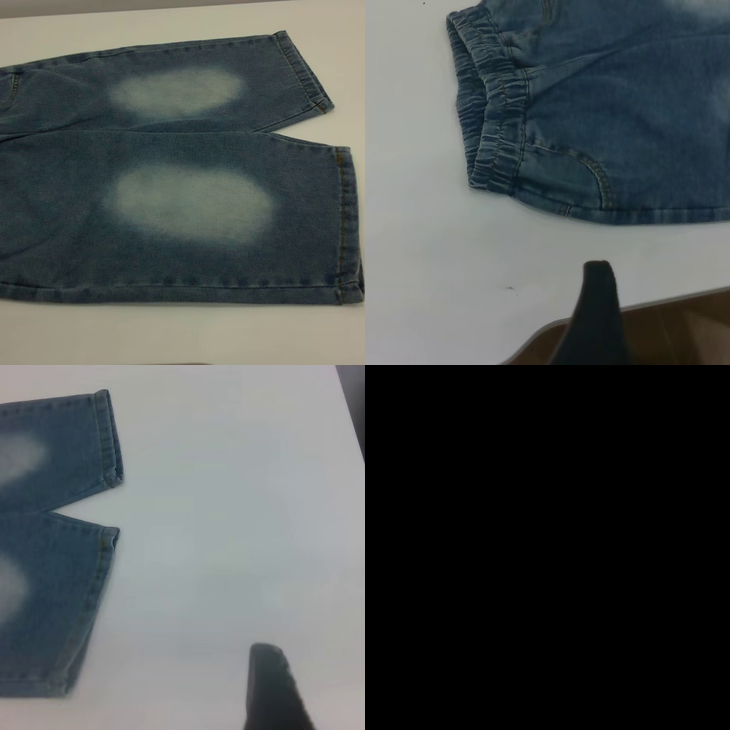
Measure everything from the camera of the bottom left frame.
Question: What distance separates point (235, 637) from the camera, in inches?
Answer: That's 16.9 in.

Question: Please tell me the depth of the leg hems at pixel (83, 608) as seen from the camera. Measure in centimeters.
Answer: The camera is 46.3 cm from the leg hems at pixel (83, 608).

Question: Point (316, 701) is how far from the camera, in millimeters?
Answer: About 393 mm from the camera.

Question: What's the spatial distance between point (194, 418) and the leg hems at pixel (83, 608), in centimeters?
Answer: Just about 29.6 cm.

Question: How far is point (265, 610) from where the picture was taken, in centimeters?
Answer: That's 44.3 cm.

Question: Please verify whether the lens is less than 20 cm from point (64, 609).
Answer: No

